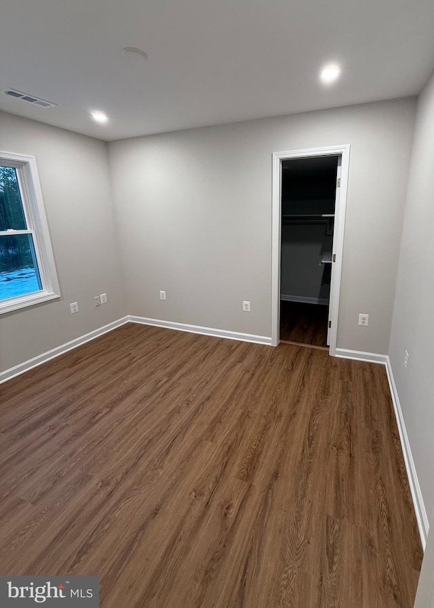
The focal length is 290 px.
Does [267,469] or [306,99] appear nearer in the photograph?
[267,469]

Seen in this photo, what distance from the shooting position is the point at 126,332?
4.13 metres

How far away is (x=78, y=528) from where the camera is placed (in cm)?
152

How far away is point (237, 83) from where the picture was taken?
7.23ft

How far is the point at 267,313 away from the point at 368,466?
1.94 metres

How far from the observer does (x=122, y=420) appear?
2336 millimetres

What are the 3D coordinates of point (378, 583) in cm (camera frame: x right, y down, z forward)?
(69, 119, 124)

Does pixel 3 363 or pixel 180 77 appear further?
pixel 3 363

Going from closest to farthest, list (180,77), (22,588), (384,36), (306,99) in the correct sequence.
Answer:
(22,588)
(384,36)
(180,77)
(306,99)

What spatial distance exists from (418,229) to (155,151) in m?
3.00

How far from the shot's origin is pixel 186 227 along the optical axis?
369 cm

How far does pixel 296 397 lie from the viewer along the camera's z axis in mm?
2549

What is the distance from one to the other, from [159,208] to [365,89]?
2479 mm

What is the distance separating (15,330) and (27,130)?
79.8 inches

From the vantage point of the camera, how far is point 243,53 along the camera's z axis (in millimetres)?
1793

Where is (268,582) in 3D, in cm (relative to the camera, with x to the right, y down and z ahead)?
(22, 121, 127)

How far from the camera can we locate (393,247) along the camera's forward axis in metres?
2.77

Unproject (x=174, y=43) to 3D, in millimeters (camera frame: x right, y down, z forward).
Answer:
(-244, -1502, 1678)

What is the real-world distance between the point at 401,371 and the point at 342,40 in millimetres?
2256

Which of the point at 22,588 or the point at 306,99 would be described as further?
the point at 306,99

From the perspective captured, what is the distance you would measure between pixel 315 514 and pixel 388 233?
2420 millimetres

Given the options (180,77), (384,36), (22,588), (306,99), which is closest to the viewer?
(22,588)

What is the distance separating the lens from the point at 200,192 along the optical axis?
11.5 feet
